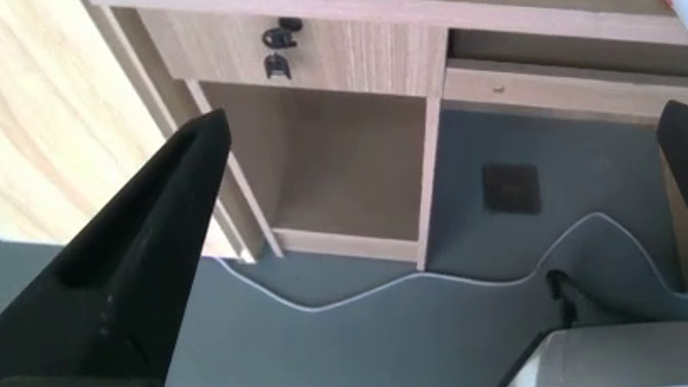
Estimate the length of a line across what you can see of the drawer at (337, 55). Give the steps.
Real size ≈ 27.3 cm
Edge pixels: (156, 44), (445, 62)
Apparent size = sqrt((445 - 156)^2 + (62 - 44)^2) = 290 px
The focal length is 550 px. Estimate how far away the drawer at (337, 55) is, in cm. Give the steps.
Distance = focal length * real size / apparent size = 550 * 27.3 / 290 = 51.8 cm
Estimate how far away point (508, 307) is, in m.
0.959
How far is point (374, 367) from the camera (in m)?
0.908
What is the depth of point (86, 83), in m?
0.557
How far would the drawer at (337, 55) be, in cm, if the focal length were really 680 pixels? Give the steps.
Distance = focal length * real size / apparent size = 680 * 27.3 / 290 = 64.0 cm
